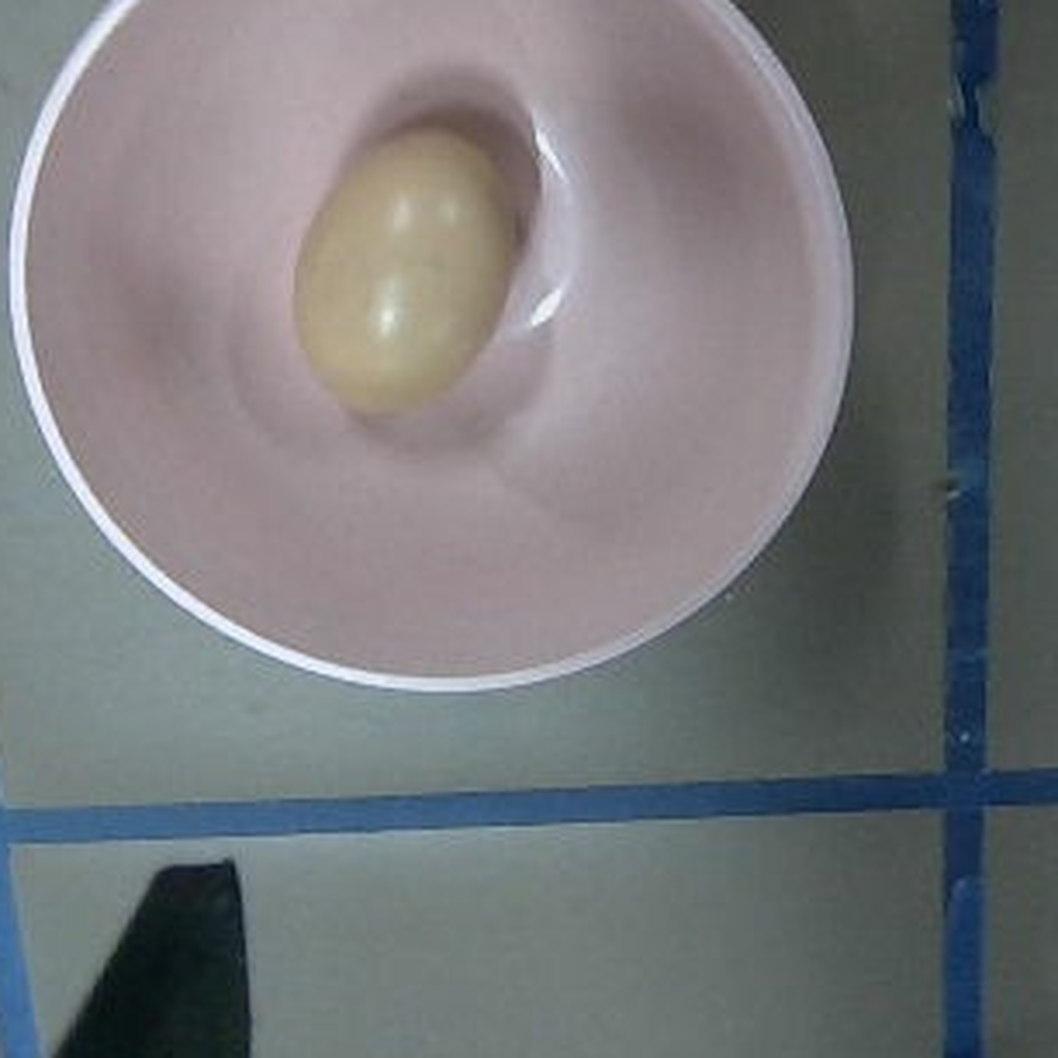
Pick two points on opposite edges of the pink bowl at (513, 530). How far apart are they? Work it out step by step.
Physical span ≈ 14.9 cm
Edge pixels: (12, 280), (848, 280)
Span in the image = 848 - 12 = 836 px
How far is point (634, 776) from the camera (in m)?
0.391
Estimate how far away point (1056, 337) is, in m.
0.360
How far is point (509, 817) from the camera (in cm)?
39.3
